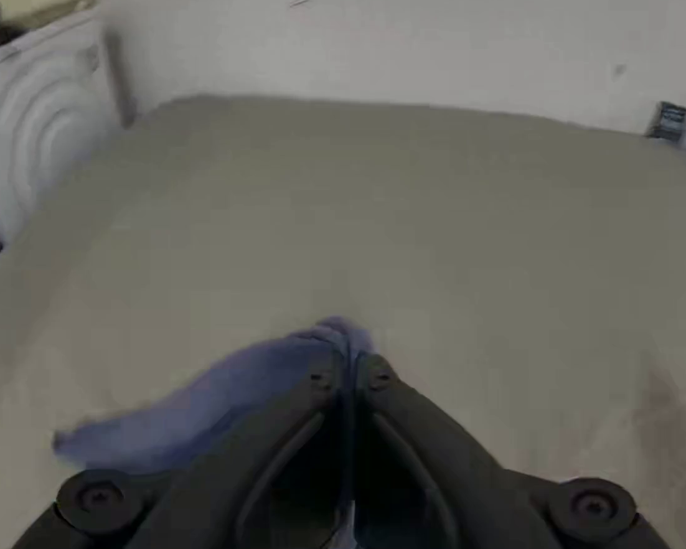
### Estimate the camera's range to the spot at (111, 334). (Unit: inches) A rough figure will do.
The spot at (111, 334) sits 16in from the camera.

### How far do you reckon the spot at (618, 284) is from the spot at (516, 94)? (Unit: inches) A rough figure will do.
The spot at (516, 94) lies at a distance from the spot at (618, 284) of about 28in.

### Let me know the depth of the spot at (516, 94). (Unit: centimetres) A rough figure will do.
The estimated depth of the spot at (516, 94) from the camera is 86cm.

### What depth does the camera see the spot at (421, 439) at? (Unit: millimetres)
In this image, the depth of the spot at (421, 439) is roughly 74mm.

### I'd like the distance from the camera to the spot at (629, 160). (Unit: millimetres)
From the viewpoint of this photo, the spot at (629, 160) is 707mm away.

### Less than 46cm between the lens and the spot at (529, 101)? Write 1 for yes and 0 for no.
0

